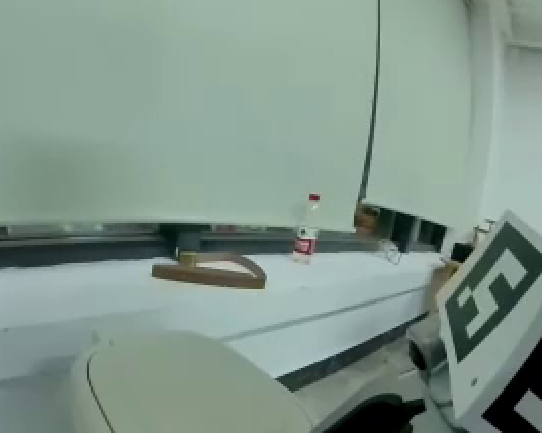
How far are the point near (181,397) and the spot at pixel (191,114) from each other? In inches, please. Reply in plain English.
24.9 inches or so.
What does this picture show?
It shows an indoor window ledge with a red-capped bottle and a brown curved object on it, beneath pale blinds.
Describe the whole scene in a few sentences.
A white ledge runs below large pale blinds, with a clear plastic bottle and a curved brown strap-like object resting on it. A rounded off-white object is in the foreground, and panels with black-and-white marker patterns are at the right. Some small items and wires sit further along the ledge.
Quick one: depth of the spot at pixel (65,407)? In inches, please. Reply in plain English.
It's roughly 14.3 inches from the lens.
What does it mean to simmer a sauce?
Cook it gently just below boiling
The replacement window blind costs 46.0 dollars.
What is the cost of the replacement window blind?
46.0 dollars
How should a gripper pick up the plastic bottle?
Gently around its body, keeping it upright
